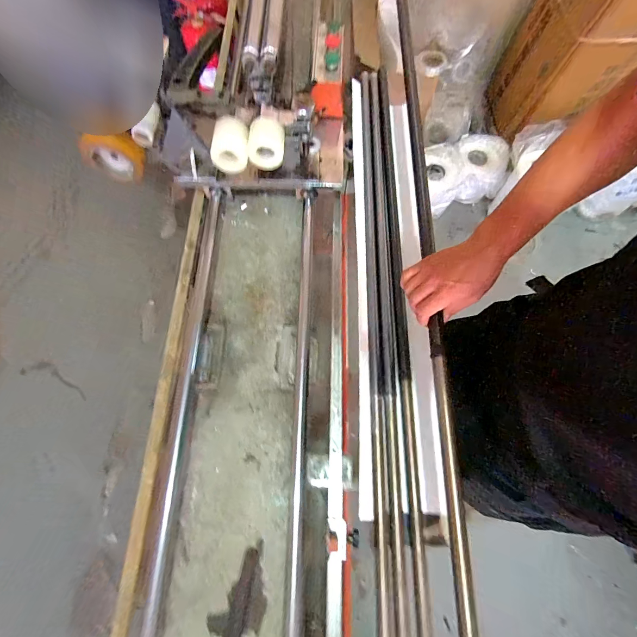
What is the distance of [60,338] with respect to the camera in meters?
1.540

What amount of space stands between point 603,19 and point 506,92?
704 mm

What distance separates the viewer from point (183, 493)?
2.085 feet

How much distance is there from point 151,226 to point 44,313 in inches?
25.27

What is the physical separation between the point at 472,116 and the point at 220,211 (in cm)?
186.1

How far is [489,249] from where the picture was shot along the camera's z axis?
443 mm

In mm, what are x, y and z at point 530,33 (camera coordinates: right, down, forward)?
(1071, -1439, 1641)

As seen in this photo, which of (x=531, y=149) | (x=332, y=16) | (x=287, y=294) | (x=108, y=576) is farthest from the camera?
(x=332, y=16)

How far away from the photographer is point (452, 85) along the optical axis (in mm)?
1804

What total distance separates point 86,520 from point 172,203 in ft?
4.997

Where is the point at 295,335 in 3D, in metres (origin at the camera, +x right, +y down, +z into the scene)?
(-0.051, 0.039, 0.740)

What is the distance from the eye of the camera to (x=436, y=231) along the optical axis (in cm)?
181.7

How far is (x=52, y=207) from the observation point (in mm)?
1695

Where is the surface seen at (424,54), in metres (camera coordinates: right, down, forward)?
(0.524, -1.301, 1.603)

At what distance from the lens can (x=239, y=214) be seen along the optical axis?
2.835 feet

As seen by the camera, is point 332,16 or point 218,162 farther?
point 332,16

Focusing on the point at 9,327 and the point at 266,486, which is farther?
the point at 9,327

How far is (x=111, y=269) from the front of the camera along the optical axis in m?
1.649

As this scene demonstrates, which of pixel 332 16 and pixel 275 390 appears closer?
pixel 275 390

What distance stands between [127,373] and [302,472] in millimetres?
1304

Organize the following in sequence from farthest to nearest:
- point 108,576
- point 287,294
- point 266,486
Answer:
point 108,576 > point 287,294 > point 266,486

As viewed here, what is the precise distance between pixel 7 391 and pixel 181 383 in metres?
1.243

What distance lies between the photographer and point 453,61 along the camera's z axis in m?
1.722
